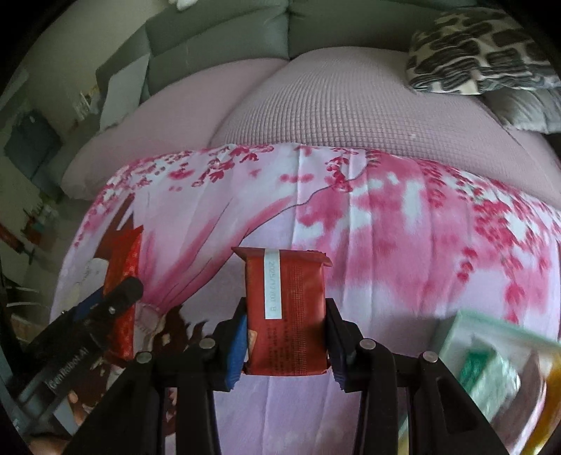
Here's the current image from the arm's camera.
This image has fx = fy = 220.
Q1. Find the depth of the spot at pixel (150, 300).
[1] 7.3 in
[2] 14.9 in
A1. 1

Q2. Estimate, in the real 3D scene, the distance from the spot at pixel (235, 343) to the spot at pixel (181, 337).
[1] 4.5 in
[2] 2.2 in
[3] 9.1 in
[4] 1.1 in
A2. 1

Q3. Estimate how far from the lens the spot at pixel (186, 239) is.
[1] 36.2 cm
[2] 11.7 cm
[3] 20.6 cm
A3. 3

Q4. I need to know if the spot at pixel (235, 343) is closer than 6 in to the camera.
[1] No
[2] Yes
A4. 2

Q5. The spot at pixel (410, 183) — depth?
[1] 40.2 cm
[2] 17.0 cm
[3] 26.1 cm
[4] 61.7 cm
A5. 2

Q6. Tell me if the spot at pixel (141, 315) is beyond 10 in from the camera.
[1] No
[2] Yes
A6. 1

